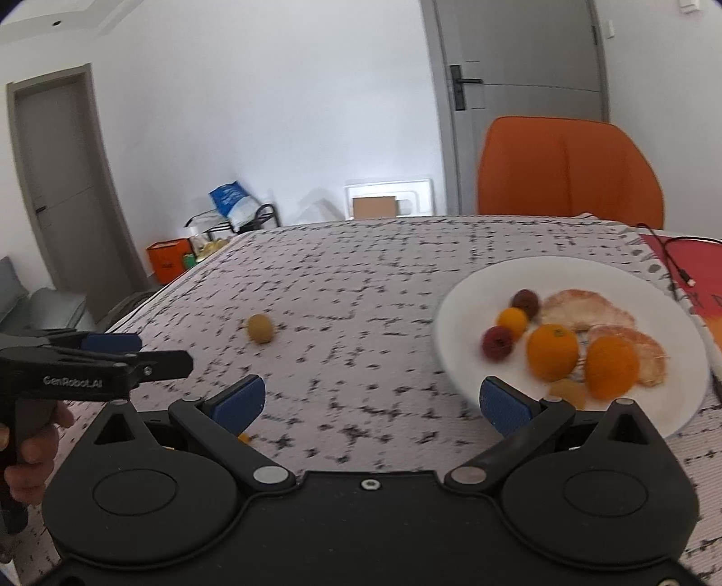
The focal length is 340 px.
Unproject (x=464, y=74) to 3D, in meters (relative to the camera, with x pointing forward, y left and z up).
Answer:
(1.269, -0.435, 1.039)

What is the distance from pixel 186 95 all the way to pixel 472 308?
2.283 meters

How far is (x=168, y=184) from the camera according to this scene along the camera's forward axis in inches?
79.18

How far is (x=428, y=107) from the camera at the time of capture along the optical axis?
4.656 feet

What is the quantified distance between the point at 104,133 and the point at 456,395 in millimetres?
3104

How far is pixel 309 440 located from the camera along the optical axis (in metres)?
0.194

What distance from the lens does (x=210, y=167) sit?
1.882 metres

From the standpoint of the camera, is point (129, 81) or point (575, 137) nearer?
point (575, 137)

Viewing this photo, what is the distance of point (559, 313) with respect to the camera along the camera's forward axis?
0.767ft

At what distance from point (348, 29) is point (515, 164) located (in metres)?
1.311

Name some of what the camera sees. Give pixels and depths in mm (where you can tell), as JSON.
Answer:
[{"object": "white plate", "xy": [473, 288], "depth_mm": 256}, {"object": "black cable", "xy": [677, 270]}]

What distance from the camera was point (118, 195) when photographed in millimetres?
2068

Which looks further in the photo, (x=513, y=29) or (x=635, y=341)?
(x=513, y=29)

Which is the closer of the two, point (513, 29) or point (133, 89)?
point (513, 29)

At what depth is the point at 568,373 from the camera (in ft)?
0.600

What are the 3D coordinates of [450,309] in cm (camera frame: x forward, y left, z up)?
(23.3, -5.6, -0.8)

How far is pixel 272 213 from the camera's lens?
188.1 cm

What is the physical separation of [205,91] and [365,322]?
2092mm
